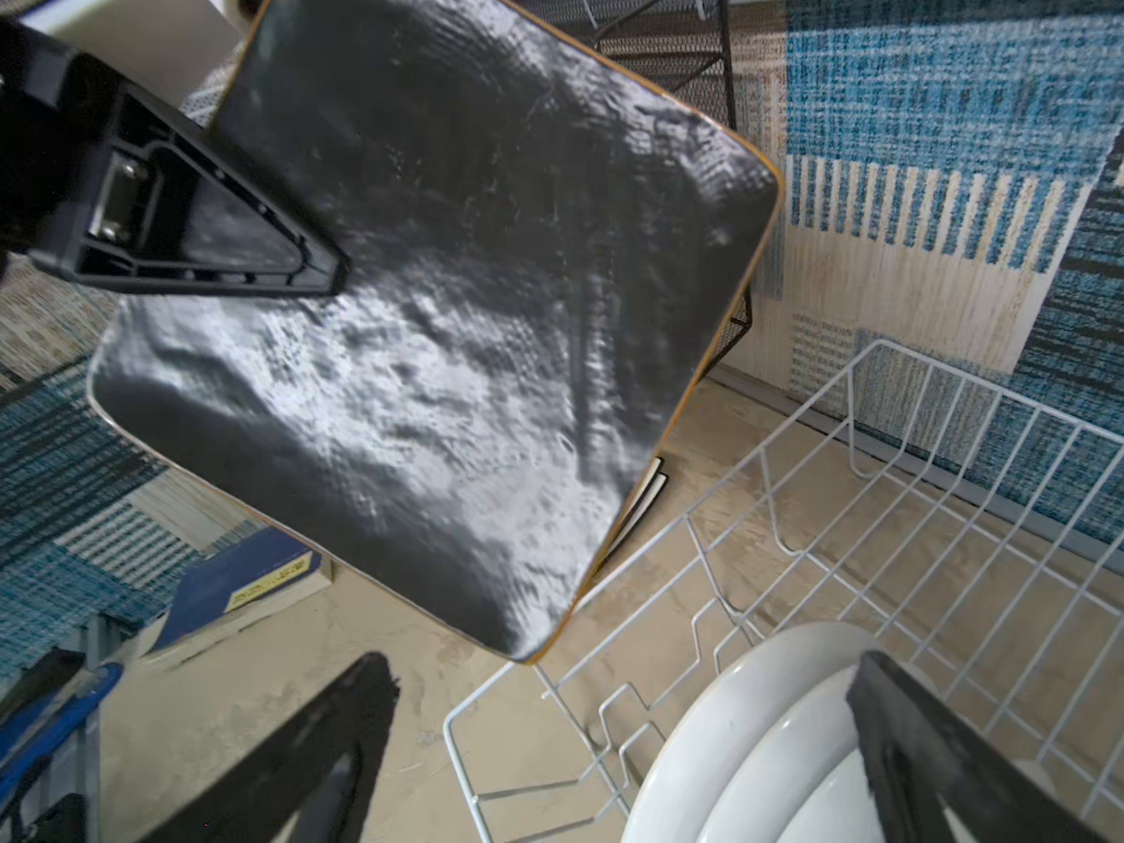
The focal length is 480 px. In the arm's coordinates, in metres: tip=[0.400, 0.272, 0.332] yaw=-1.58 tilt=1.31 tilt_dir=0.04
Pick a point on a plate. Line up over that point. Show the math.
Plate: pixel (806, 745)
Going straight down, the gripper lands at: (685, 831)
Gap right in the image ≈ 0.052 m
Gap up in the image ≈ 0.021 m
Image right, in the arm's axes = (cos(yaw), sin(yaw)) = (cos(-1.58), sin(-1.58)) = (-0.009, -1.000)
Image up, in the arm's axes = (-sin(yaw), cos(yaw)) = (1.000, -0.009)
Move = gap right · image right + gap up · image up = 0.052 · (-0.009, -1.000) + 0.021 · (1.000, -0.009) = (0.021, -0.052) m
Goal = tip + move = (0.400, 0.272) + (0.021, -0.052) = (0.421, 0.220) m
Length of the move = √(0.021² + (-0.052)²) = 0.056 m
Lined up before the move (within 0.02 m)? 0.056 ≥ 0.02, so no
